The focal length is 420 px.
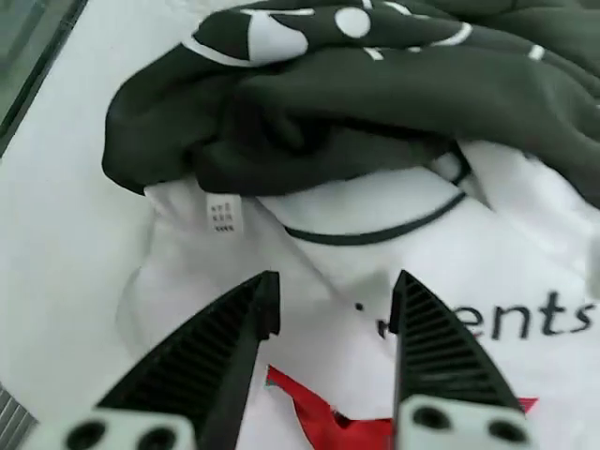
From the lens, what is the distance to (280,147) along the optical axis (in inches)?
5.64

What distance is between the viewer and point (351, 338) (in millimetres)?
148

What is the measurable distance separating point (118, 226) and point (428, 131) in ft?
0.717

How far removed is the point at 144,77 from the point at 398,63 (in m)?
0.088

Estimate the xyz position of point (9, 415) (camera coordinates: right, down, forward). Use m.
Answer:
(-0.195, 0.128, 0.283)

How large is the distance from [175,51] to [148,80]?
1.4cm

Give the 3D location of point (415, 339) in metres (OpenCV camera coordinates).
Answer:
(0.027, 0.027, 0.100)

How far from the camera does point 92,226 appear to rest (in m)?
0.284

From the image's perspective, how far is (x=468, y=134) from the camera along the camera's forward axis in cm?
12.8

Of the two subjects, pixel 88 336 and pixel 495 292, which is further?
pixel 88 336

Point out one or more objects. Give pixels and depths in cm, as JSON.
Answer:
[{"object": "white-and-red shirt", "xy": [375, 235], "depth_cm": 14.2}, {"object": "crumpled dark shirt", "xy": [375, 94], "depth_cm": 12.6}]

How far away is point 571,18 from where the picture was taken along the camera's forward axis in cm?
15.8

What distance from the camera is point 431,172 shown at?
0.147 m

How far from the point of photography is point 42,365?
0.927 feet

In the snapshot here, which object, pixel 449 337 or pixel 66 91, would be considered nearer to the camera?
pixel 449 337

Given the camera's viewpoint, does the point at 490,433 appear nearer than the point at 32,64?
Yes

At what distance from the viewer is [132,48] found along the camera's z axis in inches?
11.59

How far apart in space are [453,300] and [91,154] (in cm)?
25.5
